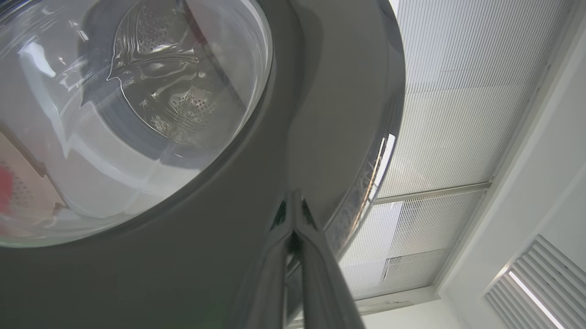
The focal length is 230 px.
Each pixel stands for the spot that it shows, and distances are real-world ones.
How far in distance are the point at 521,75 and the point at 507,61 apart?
18.3cm

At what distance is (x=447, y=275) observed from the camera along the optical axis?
7.601 feet

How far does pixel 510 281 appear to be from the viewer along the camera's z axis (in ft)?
5.61

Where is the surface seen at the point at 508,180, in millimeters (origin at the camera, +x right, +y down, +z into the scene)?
(1692, 178, 1680)

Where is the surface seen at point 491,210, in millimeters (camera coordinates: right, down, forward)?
(1695, 448, 1836)

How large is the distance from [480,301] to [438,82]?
2086 mm

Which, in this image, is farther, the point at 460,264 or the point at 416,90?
the point at 460,264

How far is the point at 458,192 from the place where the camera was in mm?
1779

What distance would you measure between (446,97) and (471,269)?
1765 mm

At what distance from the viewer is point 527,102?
1.46 meters

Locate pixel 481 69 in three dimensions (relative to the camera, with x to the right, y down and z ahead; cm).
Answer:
(114.4, -53.8, 129.9)

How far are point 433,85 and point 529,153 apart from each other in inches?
39.46

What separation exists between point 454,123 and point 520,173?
0.74 metres

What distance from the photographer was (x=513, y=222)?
1.67m

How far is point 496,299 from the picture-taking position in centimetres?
181.5

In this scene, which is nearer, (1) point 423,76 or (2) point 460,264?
(1) point 423,76

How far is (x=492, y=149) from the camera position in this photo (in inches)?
64.24

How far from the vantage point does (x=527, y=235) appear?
1.58 metres

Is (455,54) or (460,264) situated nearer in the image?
(455,54)

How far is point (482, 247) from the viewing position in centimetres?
193.4

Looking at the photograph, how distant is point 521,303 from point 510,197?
0.84 m
